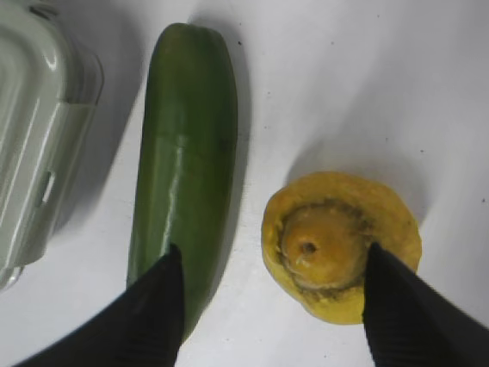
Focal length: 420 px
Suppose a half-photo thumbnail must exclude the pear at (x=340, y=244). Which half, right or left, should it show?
left

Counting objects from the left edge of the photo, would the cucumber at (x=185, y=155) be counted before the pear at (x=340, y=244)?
yes

